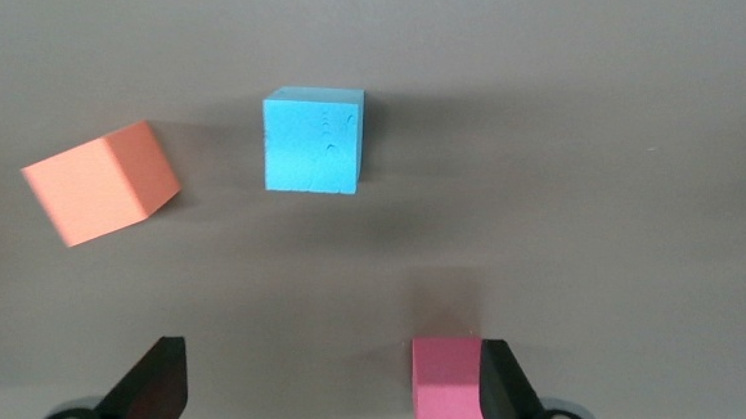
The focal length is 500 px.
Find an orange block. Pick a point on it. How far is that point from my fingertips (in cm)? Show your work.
Where the fingertips would meet: pixel (335, 350), depth: about 16.4 cm
Orange block: pixel (99, 181), depth: about 31.9 cm
Ahead = object depth - fingertip depth = 31.9 - 16.4 = 15.5 cm
Right of the fingertips: about -16.2 cm
Down from the fingertips: about -5.0 cm
Straight-line distance = sqrt(ahead^2 + right^2 + down^2) = sqrt(15.5^2 + (-16.2)^2 + (-5.0)^2) = 23.0 cm
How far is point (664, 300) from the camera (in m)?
0.406
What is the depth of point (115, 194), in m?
0.321
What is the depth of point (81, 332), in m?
0.425
